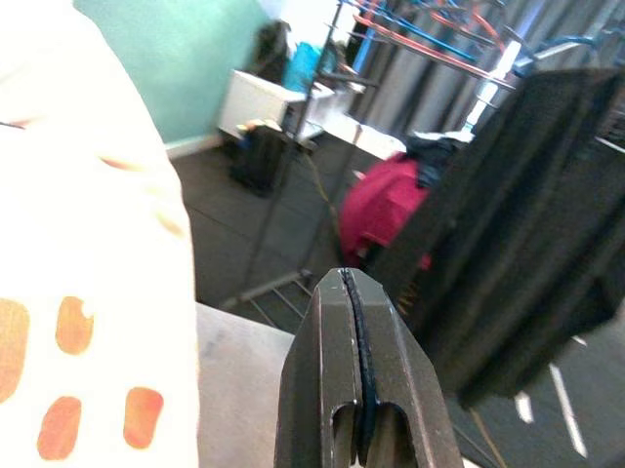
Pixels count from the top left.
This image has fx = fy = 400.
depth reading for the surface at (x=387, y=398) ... 2.6 inches
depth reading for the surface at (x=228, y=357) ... 17.4 inches
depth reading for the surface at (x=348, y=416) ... 2.6 inches
